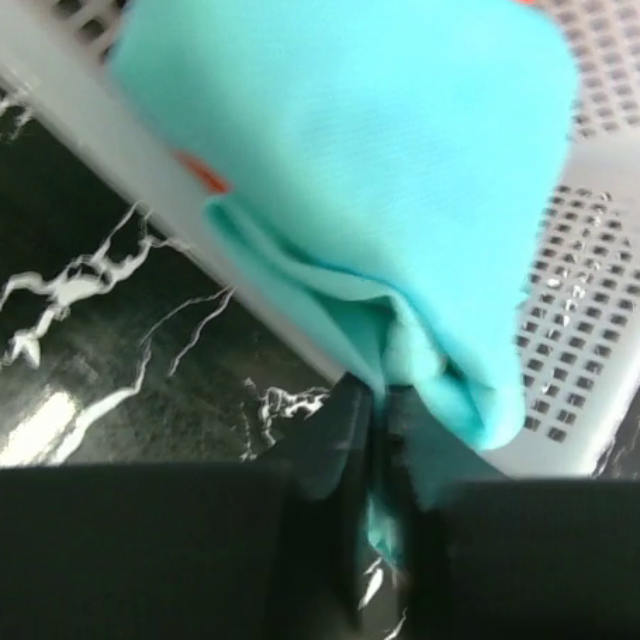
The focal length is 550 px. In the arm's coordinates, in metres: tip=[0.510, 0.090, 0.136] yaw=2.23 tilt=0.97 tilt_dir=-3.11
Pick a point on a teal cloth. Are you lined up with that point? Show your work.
Teal cloth: pixel (380, 109)
Spot straight below the gripper: (203, 322)
Gap right in the picture ≈ -0.011 m (measured in the arm's xy plane; from this camera angle, the point appears right of the landing spot)
Gap up in the picture ≈ 0.067 m
Picture right, in the arm's axes = (cos(yaw), sin(yaw)) = (cos(2.23), sin(2.23)) = (-0.612, 0.790)
Picture up, in the arm's axes = (-sin(yaw), cos(yaw)) = (-0.790, -0.612)
Move = gap right × picture right + gap up × picture up = -0.011 × (-0.612, 0.790) + 0.067 × (-0.790, -0.612) = (-0.046, -0.050) m
Goal = tip + move = (0.510, 0.090) + (-0.046, -0.050) = (0.464, 0.040) m
Distance to move = √((-0.046)² + (-0.050)²) = 0.068 m
Lined up (within 0.02 m)? 0.068 ≥ 0.02, so no
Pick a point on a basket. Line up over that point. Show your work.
Basket: pixel (633, 207)
Spot straight below the gripper: (203, 322)
Gap right in the picture ≈ 0.234 m
Gap up in the picture ≈ 0.058 m
Picture right, in the arm's axes = (cos(yaw), sin(yaw)) = (cos(2.23), sin(2.23)) = (-0.612, 0.790)
Picture up, in the arm's axes = (-sin(yaw), cos(yaw)) = (-0.790, -0.612)
Move = gap right × picture right + gap up × picture up = 0.234 × (-0.612, 0.790) + 0.058 × (-0.790, -0.612) = (-0.189, 0.149) m
Goal = tip + move = (0.510, 0.090) + (-0.189, 0.149) = (0.321, 0.239) m
Distance to move = √((-0.189)² + 0.149²) = 0.241 m
Lined up before the move (within 0.02 m)? 0.241 ≥ 0.02, so no
